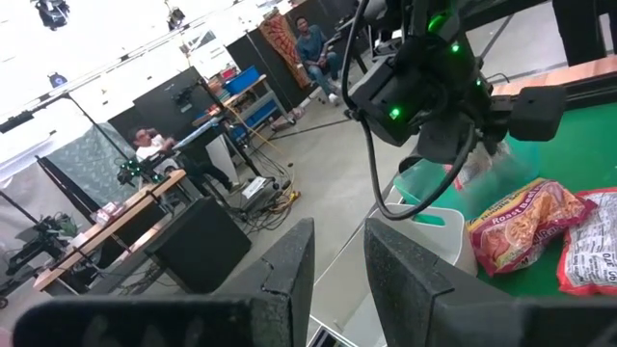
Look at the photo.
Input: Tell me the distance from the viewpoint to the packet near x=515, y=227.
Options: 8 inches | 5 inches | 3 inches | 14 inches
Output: 14 inches
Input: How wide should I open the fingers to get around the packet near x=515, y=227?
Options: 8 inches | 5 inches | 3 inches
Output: 3 inches
